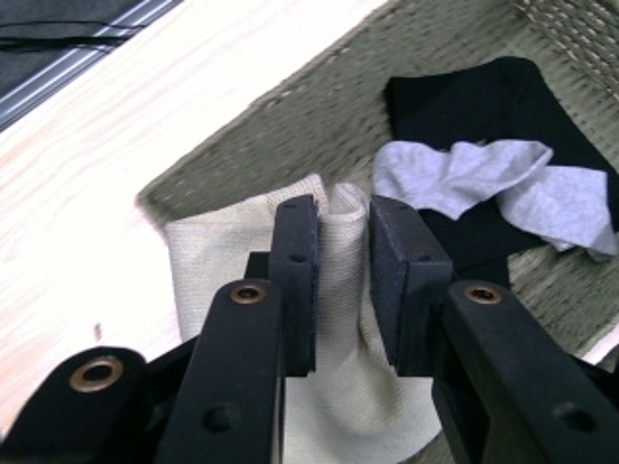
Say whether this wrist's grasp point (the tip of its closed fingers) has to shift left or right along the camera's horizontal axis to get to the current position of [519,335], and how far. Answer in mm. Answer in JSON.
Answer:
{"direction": "right", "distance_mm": 21}

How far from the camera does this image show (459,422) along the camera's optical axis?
0.070 metres

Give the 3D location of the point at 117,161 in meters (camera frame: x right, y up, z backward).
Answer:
(-0.181, 0.067, -0.397)

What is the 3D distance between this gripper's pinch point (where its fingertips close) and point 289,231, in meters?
0.024

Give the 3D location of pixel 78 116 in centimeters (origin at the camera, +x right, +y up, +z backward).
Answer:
(-22.5, 11.2, -40.9)

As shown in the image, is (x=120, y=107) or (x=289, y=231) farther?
(x=120, y=107)

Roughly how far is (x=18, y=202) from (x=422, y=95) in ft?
1.273

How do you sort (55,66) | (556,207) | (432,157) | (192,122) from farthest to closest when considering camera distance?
(55,66), (192,122), (432,157), (556,207)

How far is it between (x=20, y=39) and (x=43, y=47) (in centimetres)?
8.1

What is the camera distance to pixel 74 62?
3.957 ft

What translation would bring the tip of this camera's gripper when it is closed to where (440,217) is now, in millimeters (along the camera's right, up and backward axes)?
(98, 14, -238)

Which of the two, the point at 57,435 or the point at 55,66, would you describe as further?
the point at 55,66

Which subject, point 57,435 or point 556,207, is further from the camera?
point 556,207

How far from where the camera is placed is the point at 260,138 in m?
0.305

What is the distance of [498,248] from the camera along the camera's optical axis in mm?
343

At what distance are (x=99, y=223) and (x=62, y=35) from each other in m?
1.148

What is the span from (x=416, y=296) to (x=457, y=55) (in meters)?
0.384

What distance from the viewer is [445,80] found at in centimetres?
38.5

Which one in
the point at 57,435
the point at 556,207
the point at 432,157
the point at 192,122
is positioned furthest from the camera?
the point at 192,122

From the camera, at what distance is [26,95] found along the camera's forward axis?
3.904ft

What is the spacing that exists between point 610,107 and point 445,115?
154mm

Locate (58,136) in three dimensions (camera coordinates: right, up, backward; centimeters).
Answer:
(-24.1, 9.2, -40.5)

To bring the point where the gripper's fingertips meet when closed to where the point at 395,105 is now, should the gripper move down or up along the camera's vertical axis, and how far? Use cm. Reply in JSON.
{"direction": "up", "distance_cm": 11.6}

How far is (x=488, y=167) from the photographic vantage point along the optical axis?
13.63 inches

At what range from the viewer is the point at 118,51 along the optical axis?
0.422 m

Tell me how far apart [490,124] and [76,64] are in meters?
1.237

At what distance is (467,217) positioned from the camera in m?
0.350
